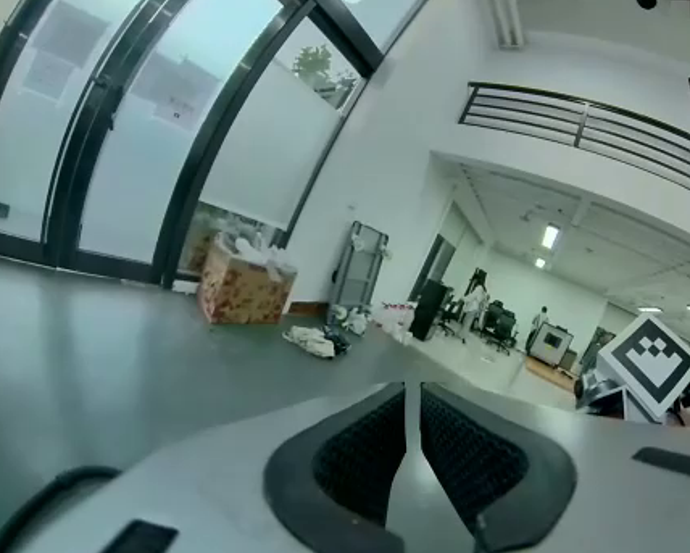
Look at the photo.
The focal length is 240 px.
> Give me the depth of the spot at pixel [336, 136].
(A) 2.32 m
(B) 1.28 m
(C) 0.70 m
(A) 2.32 m
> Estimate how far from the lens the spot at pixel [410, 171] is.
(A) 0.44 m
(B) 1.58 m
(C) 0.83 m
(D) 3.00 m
(D) 3.00 m
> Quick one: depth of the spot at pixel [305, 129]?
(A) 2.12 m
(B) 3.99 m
(A) 2.12 m
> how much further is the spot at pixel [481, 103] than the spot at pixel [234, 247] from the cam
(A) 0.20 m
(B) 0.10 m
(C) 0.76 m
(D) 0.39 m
(C) 0.76 m
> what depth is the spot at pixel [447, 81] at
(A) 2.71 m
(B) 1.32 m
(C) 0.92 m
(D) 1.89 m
(A) 2.71 m
